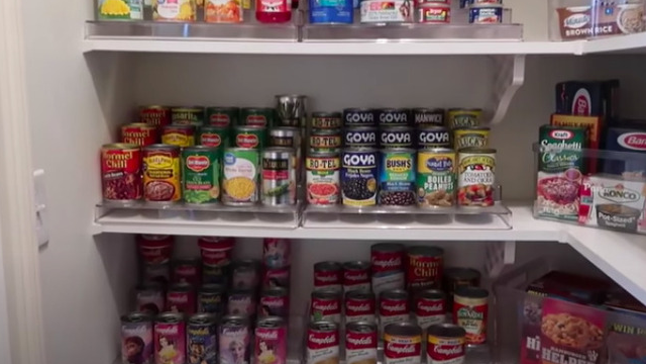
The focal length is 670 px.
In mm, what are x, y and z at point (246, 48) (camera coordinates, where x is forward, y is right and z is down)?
(1338, -153, -268)

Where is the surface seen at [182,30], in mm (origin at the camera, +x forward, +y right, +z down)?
(1377, -291, -312)

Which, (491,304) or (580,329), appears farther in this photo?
(491,304)

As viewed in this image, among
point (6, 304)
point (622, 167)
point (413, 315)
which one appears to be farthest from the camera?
point (413, 315)

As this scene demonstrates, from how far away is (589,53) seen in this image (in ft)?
4.42

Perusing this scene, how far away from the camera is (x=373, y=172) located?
4.58ft

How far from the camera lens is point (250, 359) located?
1545 millimetres

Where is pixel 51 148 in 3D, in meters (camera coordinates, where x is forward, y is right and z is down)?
(1.23, -0.50, -0.06)

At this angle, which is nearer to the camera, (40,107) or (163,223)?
(40,107)

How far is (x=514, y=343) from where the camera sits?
5.55 ft

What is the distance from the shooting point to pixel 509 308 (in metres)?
1.70

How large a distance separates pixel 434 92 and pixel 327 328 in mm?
640

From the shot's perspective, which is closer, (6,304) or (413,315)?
(6,304)

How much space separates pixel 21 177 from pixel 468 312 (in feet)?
3.29

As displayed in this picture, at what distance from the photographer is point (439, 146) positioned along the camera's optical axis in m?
1.45

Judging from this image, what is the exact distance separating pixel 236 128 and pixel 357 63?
0.39 m

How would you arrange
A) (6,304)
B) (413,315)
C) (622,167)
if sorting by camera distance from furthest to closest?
(413,315), (622,167), (6,304)

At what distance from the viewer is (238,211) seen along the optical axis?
1.46m

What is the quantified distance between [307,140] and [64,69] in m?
0.60

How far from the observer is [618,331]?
1352mm

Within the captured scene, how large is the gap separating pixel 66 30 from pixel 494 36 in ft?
2.79

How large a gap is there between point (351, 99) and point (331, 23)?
0.36m

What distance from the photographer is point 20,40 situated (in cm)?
107
